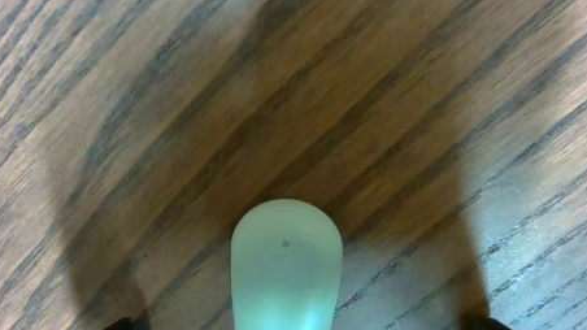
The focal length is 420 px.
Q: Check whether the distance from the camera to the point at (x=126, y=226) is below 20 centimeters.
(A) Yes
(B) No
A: A
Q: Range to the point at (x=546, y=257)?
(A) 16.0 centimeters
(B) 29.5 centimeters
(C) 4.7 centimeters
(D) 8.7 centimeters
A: D
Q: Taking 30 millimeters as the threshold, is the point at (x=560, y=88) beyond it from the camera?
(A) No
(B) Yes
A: B
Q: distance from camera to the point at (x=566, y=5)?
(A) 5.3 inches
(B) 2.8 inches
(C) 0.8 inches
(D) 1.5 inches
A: B
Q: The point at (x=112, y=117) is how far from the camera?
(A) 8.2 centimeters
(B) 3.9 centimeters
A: A
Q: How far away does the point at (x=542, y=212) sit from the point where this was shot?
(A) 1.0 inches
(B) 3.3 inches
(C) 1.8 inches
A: B
